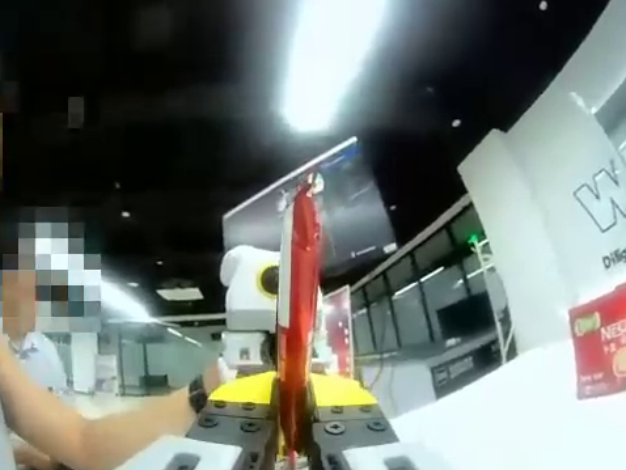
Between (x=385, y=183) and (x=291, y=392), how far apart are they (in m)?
3.016

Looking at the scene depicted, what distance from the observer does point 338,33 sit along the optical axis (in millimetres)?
1327

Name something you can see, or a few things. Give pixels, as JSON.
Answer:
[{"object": "pouch", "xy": [299, 284]}]

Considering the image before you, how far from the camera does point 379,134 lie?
232.2 centimetres

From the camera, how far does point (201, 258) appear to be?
12.272 ft

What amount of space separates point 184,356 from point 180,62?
4.886 m

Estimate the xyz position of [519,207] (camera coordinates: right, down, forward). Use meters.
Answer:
(1.899, -0.269, 2.017)

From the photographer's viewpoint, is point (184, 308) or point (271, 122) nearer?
point (271, 122)

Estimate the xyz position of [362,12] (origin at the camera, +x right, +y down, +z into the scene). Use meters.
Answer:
(0.314, -1.298, 1.207)

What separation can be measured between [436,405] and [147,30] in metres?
2.372

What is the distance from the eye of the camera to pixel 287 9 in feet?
4.325

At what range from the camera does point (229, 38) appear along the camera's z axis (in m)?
1.429

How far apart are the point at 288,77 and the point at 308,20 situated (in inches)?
21.12

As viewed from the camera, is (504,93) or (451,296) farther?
(451,296)

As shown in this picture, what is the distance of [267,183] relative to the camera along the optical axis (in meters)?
2.707

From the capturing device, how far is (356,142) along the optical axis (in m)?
0.752

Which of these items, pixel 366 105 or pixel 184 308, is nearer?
pixel 366 105

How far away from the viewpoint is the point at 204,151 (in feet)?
7.256
